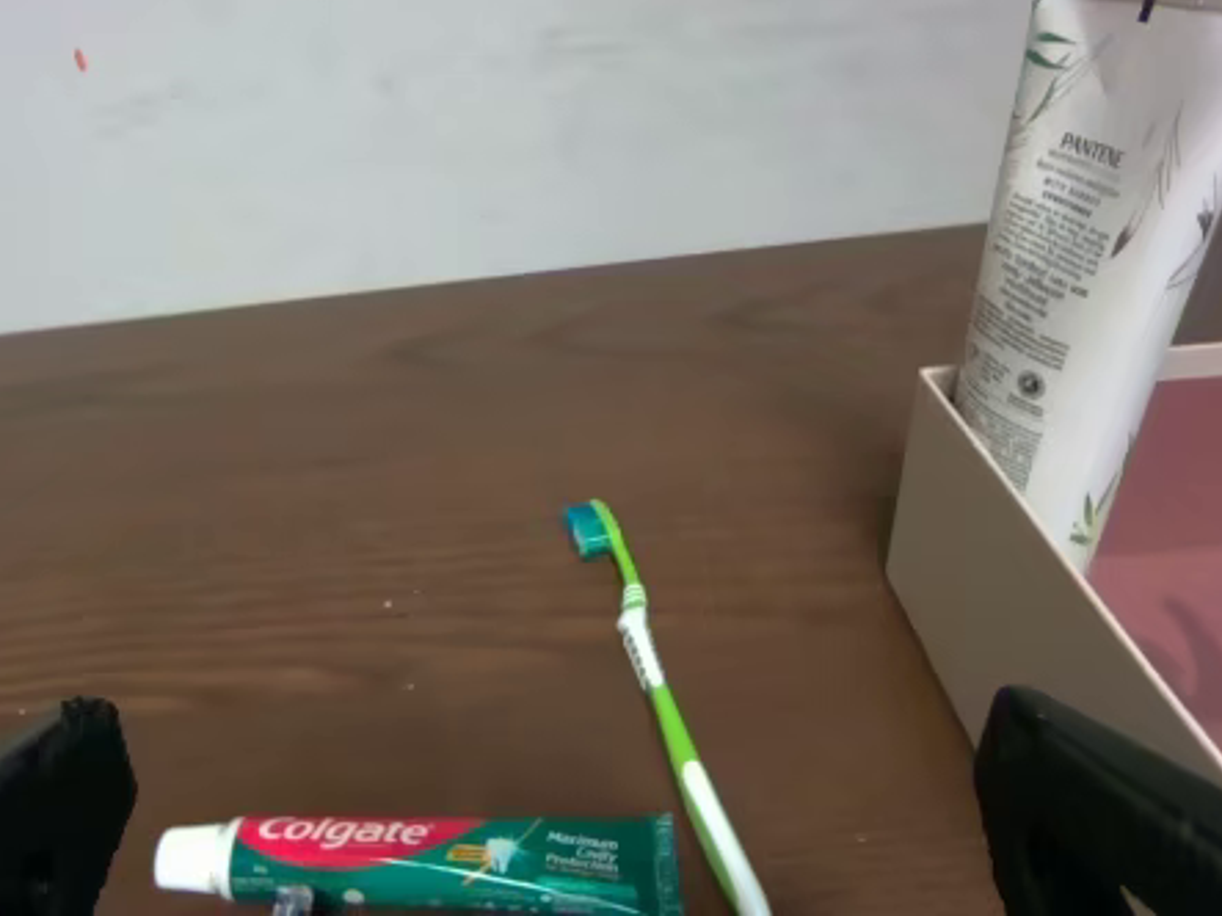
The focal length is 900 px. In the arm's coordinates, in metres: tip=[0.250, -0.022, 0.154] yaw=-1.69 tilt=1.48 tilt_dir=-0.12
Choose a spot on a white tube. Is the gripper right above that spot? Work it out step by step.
White tube: at (1159, 45)
Going straight down, the gripper lands: below the image
Offset right in the image ≈ 0.150 m
Offset up in the image ≈ 0.160 m
Image right, in the arm's axes = (cos(yaw), sin(yaw)) = (cos(-1.69), sin(-1.69)) = (-0.119, -0.993)
Image up, in the arm's axes = (-sin(yaw), cos(yaw)) = (0.993, -0.119)
Move = offset right × image right + offset up × image up = 0.150 × (-0.119, -0.993) + 0.160 × (0.993, -0.119) = (0.141, -0.168) m
Target = tip + move = (0.250, -0.022) + (0.141, -0.168) = (0.391, -0.190) m
Distance to move = √(0.141² + (-0.168)²) = 0.219 m
Lined up (within 0.02 m)? 0.219 ≥ 0.02, so no
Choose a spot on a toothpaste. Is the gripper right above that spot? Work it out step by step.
Toothpaste: at (539, 862)
Going straight down, the gripper lands: below the image
Offset right in the image ≈ -0.007 m
Offset up in the image ≈ 0.082 m
Image right, in the arm's axes = (cos(yaw), sin(yaw)) = (cos(-1.69), sin(-1.69)) = (-0.119, -0.993)
Image up, in the arm's axes = (-sin(yaw), cos(yaw)) = (0.993, -0.119)
Move = offset right × image right + offset up × image up = -0.007 × (-0.119, -0.993) + 0.082 × (0.993, -0.119) = (0.082, -0.003) m
Target = tip + move = (0.250, -0.022) + (0.082, -0.003) = (0.332, -0.025) m
Distance to move = √(0.082² + (-0.003)²) = 0.082 m
Lined up (within 0.02 m)? 0.082 ≥ 0.02, so no
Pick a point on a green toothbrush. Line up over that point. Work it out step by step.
Green toothbrush: at (594, 528)
Going straight down, the gripper lands: below the image
Offset right in the image ≈ 0.016 m
Offset up in the image ≈ 0.234 m
Image right, in the arm's axes = (cos(yaw), sin(yaw)) = (cos(-1.69), sin(-1.69)) = (-0.119, -0.993)
Image up, in the arm's axes = (-sin(yaw), cos(yaw)) = (0.993, -0.119)
Move = offset right × image right + offset up × image up = 0.016 × (-0.119, -0.993) + 0.234 × (0.993, -0.119) = (0.230, -0.044) m
Target = tip + move = (0.250, -0.022) + (0.230, -0.044) = (0.480, -0.066) m
Distance to move = √(0.230² + (-0.044)²) = 0.234 m
Lined up before the move (within 0.02 m)? 0.234 ≥ 0.02, so no
